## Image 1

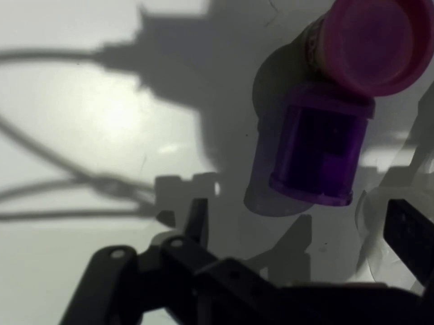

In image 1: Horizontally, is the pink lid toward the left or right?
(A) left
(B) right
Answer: B
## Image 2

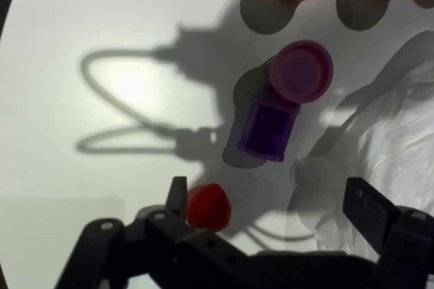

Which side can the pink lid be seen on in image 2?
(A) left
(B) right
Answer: B
